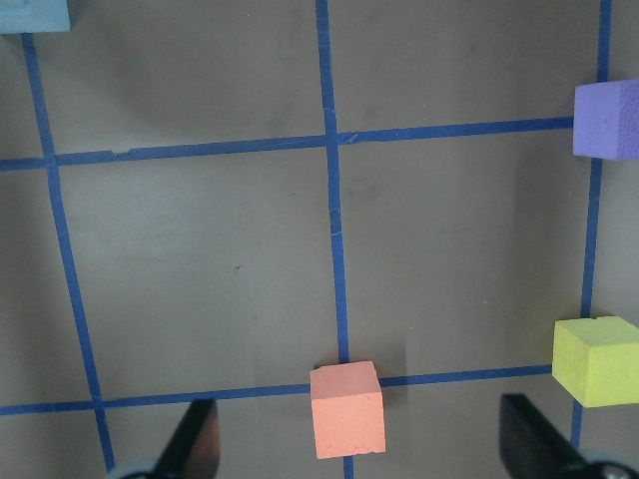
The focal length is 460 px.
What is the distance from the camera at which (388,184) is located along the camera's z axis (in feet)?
1.362

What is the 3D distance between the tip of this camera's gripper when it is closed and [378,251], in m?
0.276

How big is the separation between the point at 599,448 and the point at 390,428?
224mm

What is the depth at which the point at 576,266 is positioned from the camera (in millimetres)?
438

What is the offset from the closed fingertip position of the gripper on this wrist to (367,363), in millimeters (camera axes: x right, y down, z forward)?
(33, 62, 289)

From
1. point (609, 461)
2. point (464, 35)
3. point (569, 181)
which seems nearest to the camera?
point (464, 35)

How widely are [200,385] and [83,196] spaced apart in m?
0.209

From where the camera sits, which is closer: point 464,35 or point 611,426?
point 464,35

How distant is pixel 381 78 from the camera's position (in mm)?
394

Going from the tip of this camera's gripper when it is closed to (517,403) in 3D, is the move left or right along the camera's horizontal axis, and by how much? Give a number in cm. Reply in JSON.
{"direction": "right", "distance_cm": 4.5}

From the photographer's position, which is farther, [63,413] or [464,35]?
[63,413]

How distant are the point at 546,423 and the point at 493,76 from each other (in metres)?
0.343

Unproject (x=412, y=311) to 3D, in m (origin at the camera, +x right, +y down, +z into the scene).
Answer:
(0.087, 0.069, 0.444)

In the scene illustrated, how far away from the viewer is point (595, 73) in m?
0.398

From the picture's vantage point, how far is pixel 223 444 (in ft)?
1.546

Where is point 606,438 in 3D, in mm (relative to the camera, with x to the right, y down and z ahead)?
(298, 208, 482)

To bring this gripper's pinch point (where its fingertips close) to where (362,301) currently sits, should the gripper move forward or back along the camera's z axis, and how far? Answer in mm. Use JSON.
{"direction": "forward", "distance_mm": 280}

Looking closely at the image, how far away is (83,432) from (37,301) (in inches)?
5.58

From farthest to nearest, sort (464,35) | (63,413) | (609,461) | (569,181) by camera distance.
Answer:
1. (609,461)
2. (63,413)
3. (569,181)
4. (464,35)

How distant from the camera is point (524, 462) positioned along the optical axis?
0.127m

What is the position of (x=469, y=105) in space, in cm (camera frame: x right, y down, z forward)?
(12.8, -11.6, 40.1)

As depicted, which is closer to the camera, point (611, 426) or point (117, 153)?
point (117, 153)

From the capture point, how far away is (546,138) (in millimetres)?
409

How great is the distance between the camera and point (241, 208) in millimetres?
417

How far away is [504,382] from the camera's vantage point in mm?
464

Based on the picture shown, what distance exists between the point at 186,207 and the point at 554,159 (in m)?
0.332

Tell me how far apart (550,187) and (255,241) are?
272mm
